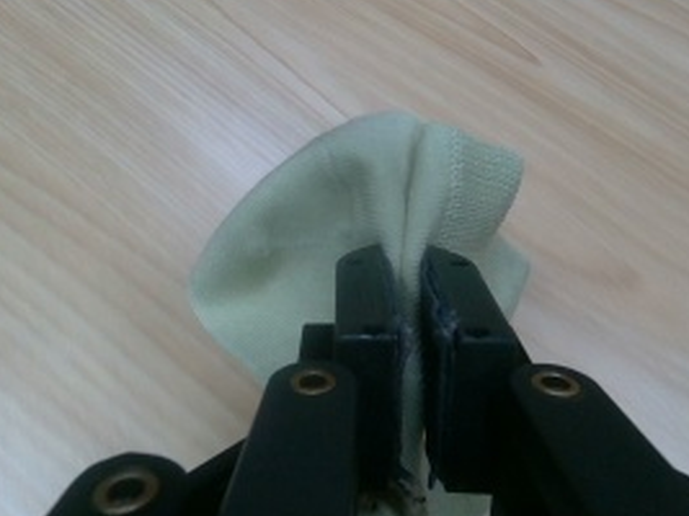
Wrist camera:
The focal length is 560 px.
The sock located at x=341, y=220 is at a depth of 0.143 meters.
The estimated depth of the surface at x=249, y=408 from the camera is 0.165 meters.
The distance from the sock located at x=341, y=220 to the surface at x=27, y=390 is 0.105 meters.
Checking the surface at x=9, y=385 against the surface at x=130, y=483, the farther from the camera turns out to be the surface at x=9, y=385.
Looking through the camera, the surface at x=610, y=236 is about 0.197 meters away.
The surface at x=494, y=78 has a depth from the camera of 0.219 meters.
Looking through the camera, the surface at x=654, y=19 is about 0.239 meters away.
